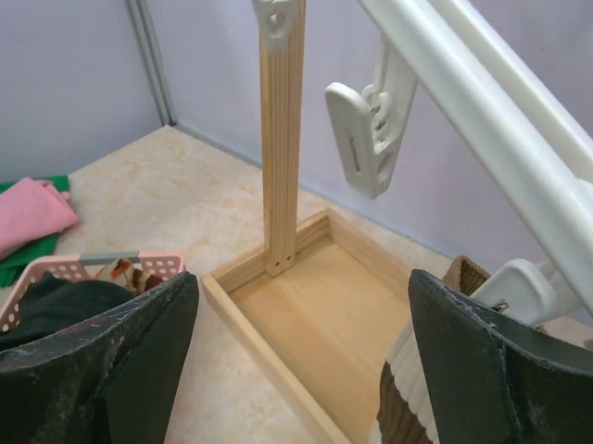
distant one of the spot at (422, 341), the spot at (283, 275)	the spot at (283, 275)
camera proximity the spot at (372, 31) vs the spot at (43, 120)	the spot at (372, 31)
line length the spot at (372, 31) to the spot at (43, 120)	0.66 m
viewer distance to the spot at (70, 207)	0.71 m
